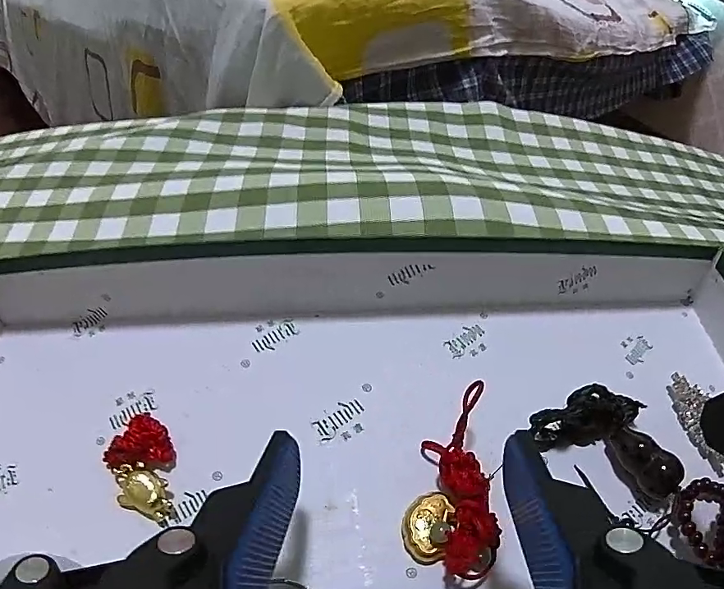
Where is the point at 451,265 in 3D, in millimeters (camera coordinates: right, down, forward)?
(32, -10, 181)

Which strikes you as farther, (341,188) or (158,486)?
(341,188)

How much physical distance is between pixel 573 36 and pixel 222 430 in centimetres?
68.3

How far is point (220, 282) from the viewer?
17.3 centimetres

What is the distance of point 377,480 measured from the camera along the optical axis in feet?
0.473

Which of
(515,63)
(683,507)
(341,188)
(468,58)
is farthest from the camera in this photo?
(515,63)

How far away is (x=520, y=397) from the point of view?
6.61 inches

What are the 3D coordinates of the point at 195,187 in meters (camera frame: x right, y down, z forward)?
(-0.083, -0.053, 0.239)

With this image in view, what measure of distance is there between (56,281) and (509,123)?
0.315 metres

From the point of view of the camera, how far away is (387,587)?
0.398 feet

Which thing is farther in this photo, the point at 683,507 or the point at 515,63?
the point at 515,63

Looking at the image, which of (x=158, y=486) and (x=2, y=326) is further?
(x=2, y=326)

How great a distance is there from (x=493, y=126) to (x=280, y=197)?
0.192 metres

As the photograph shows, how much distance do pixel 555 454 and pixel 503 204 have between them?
123 mm

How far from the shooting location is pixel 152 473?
0.135 meters

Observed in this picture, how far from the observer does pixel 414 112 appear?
0.346 metres

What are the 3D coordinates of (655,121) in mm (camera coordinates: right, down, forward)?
(918, -563, 1346)

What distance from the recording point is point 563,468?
14.9cm

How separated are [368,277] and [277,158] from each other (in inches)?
5.40

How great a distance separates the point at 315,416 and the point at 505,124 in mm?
280

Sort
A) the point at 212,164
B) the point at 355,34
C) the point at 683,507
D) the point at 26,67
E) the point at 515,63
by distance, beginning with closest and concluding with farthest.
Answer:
1. the point at 683,507
2. the point at 212,164
3. the point at 355,34
4. the point at 515,63
5. the point at 26,67

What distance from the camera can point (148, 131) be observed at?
0.948ft

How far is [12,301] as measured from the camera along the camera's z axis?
16.4 cm
